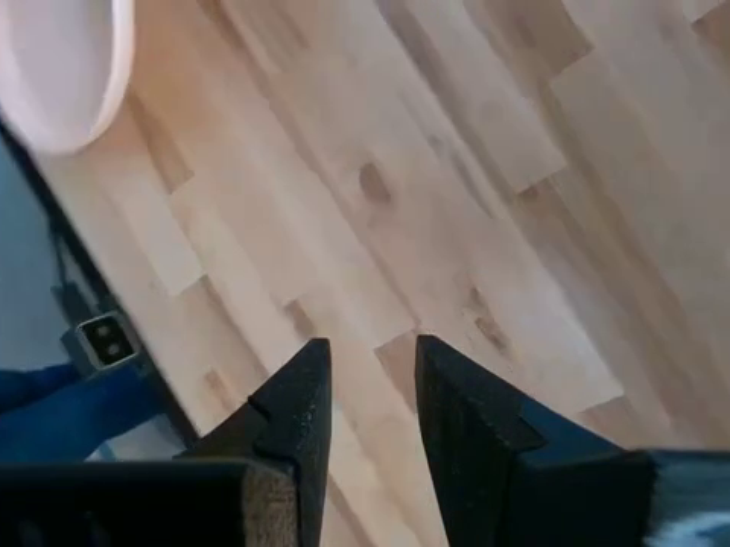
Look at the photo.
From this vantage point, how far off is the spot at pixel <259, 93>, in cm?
About 35.8cm.
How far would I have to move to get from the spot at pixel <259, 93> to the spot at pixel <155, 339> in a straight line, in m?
Roughly 0.227m.
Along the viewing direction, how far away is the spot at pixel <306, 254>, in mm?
370mm.
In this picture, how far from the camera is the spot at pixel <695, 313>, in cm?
Maybe 30.9cm.
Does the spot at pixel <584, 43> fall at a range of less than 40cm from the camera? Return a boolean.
true
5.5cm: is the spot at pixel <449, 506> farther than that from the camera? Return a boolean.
true
